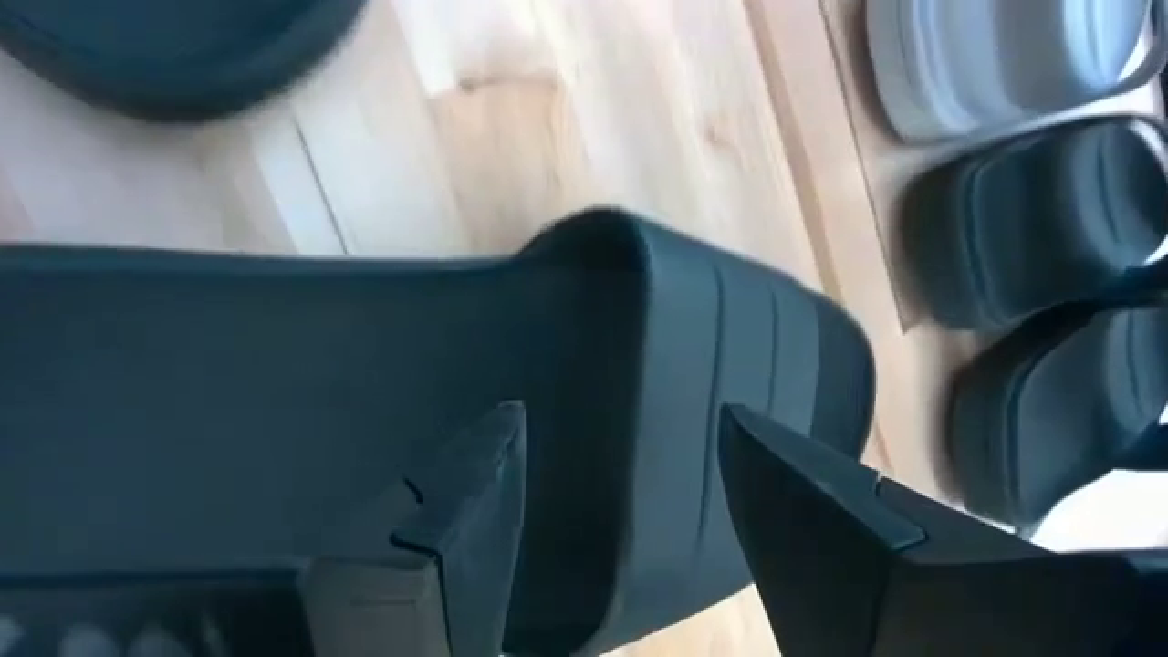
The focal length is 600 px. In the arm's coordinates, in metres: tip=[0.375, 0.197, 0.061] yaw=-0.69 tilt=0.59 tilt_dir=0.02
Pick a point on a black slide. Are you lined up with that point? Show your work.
Black slide: at (229, 384)
Going straight down, the gripper lands at: (610, 422)
Error right in the image: about -0.069 m
Error up in the image: about 0.007 m
Image right, in the arm's axes = (cos(yaw), sin(yaw)) = (cos(-0.69), sin(-0.69)) = (0.771, -0.637)
Image up, in the arm's axes = (-sin(yaw), cos(yaw)) = (0.637, 0.771)
Move = error right * image right + error up * image up = -0.069 * (0.771, -0.637) + 0.007 * (0.637, 0.771) = (-0.049, 0.049) m
New position = tip + move = (0.375, 0.197) + (-0.049, 0.049) = (0.326, 0.246) m
Length of the move = sqrt((-0.049)^2 + 0.049^2) = 0.069 m
Lined up (within 0.02 m)? 0.069 >= 0.02, so no
